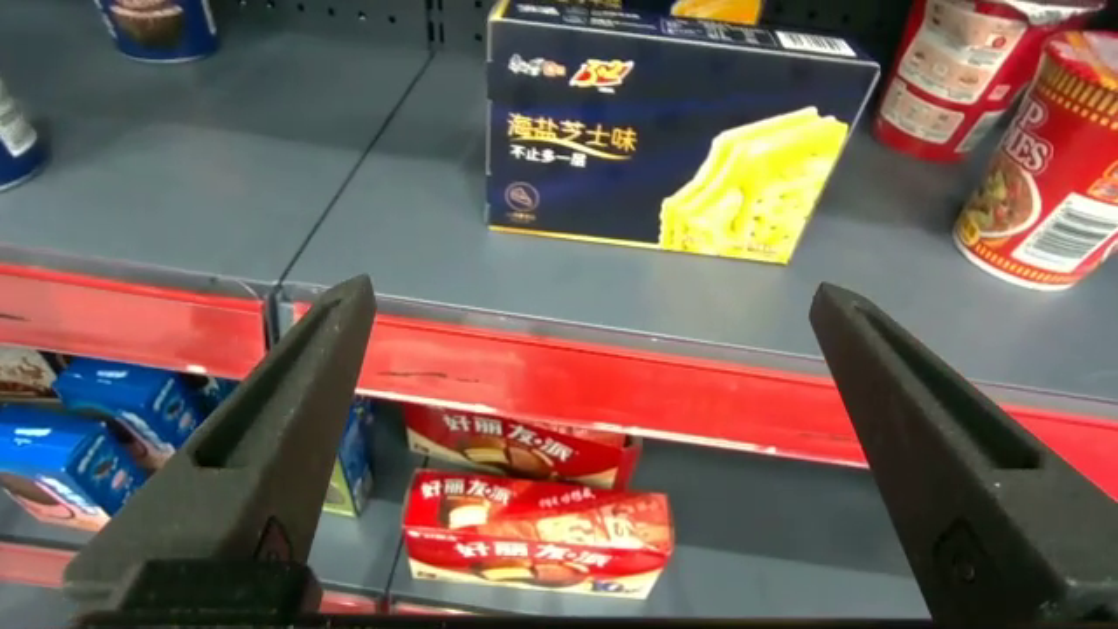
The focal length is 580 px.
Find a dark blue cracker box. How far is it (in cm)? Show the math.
Pixel: (673, 156)
Opposite edges: (487, 101), (846, 143)
Span in the image = √((846 - 487)² + (143 - 101)²) = 361 px
Physical span ≈ 16.8 cm
Depth = focal length × physical span / span in the image = 580 × 16.8 / 361 = 27.0 cm
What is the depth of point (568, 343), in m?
0.268
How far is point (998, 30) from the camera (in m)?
0.355
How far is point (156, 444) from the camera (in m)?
0.584
